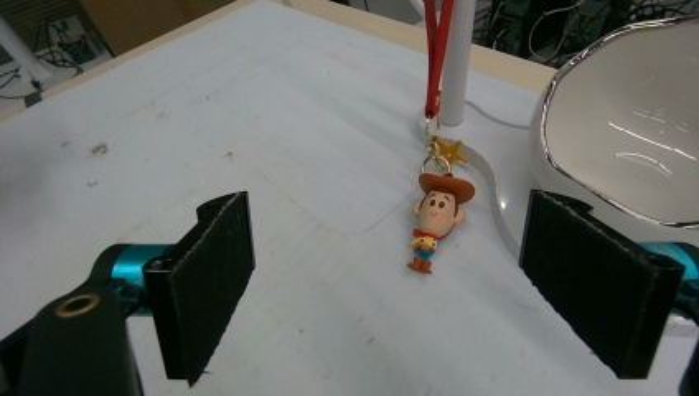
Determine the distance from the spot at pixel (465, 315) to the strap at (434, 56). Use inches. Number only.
6.8

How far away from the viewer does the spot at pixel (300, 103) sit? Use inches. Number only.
15.1

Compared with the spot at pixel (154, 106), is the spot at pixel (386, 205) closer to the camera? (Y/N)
Y

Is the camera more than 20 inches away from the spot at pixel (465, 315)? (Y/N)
N

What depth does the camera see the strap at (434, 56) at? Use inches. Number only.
9.7

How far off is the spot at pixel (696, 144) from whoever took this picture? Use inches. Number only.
8.9

